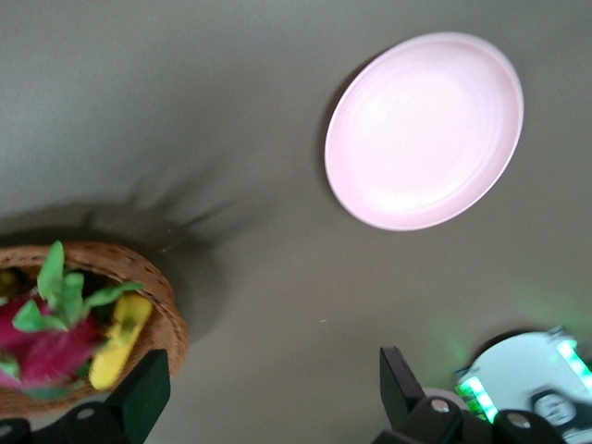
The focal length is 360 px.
Fingertips to the pink plate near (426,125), what's the distance? [inches]
Answer: Around 11.4 inches
